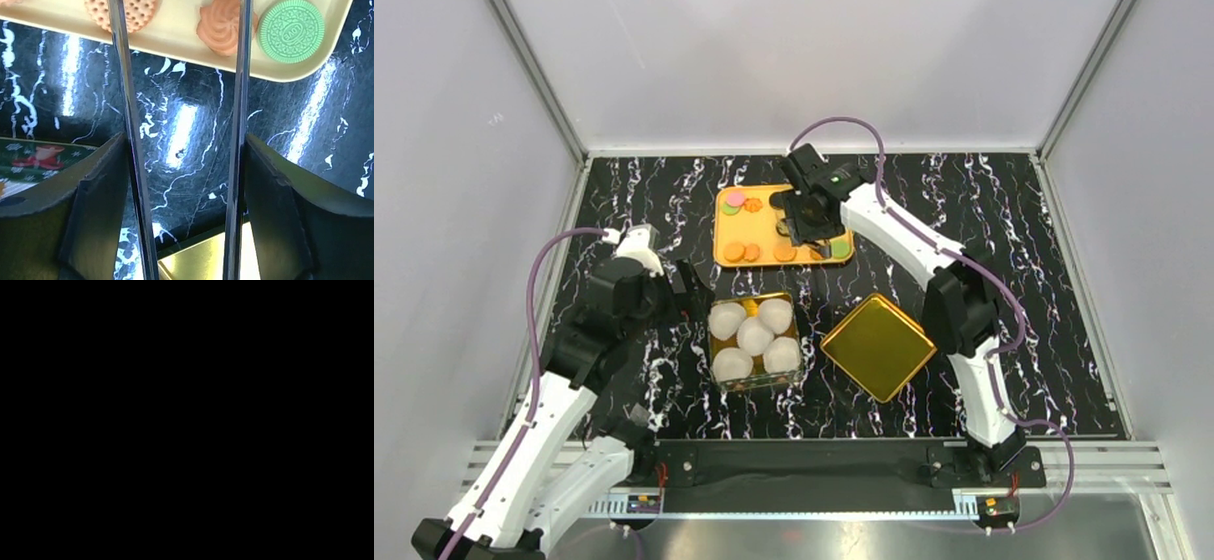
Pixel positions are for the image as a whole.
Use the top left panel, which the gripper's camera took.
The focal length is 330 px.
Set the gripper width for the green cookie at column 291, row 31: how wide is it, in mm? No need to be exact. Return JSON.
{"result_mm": 45}
